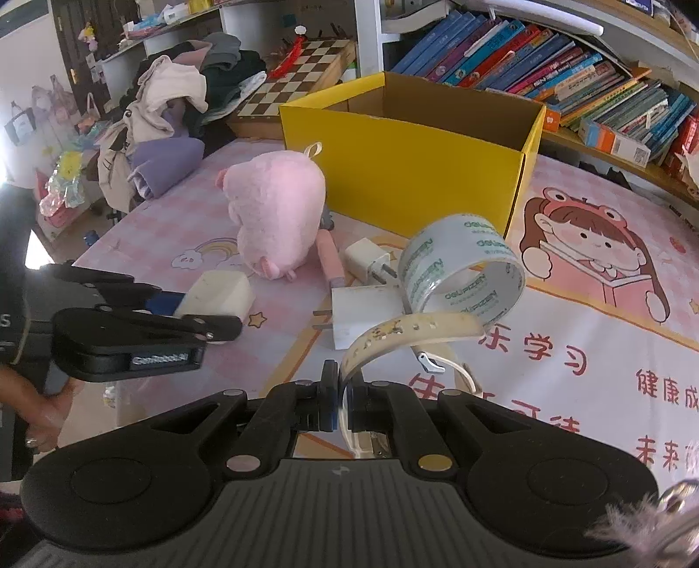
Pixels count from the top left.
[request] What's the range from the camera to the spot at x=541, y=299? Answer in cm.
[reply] 25 cm.
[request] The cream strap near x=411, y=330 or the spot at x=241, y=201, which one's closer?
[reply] The cream strap near x=411, y=330.
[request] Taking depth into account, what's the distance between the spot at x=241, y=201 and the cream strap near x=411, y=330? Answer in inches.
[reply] 7 in.
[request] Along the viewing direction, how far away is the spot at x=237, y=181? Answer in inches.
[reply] 9 in.
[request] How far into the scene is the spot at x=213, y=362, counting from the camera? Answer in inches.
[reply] 9 in.
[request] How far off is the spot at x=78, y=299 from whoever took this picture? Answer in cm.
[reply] 15 cm.
